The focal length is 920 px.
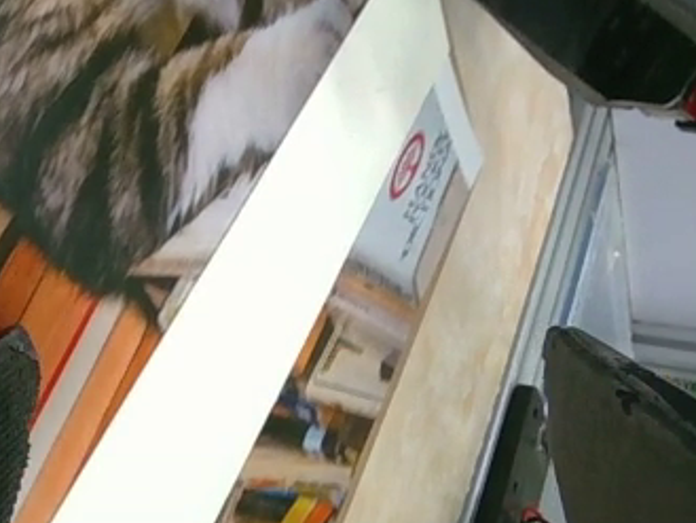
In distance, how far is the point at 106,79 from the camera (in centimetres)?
15.9

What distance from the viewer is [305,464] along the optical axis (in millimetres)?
252

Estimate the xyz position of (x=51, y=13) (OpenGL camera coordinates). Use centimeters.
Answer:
(-4.8, 4.0, -14.5)

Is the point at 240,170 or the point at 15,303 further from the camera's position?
the point at 240,170

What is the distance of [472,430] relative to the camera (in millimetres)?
404

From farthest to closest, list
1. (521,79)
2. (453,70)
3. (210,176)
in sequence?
(521,79), (453,70), (210,176)

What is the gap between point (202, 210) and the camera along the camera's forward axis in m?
0.192

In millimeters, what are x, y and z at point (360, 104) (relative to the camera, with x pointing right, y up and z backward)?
(3, 44, -256)

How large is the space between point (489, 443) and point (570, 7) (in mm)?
208

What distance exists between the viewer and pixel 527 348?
0.469 m

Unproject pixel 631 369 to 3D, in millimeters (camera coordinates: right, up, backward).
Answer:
(37, -14, -123)

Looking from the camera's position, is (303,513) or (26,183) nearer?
(26,183)

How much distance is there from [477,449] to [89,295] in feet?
0.918

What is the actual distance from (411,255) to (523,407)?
0.171 m

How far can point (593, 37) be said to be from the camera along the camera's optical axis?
309 mm

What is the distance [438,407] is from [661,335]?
44.0 cm

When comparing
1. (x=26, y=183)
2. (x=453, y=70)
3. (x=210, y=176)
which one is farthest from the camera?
(x=453, y=70)

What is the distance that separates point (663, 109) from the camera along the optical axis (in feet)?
0.966

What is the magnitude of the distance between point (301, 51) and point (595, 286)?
1.323 ft

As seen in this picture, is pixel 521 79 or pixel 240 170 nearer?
pixel 240 170

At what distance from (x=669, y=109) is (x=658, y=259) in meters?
0.419

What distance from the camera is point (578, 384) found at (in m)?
0.131

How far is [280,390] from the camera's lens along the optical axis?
233 millimetres
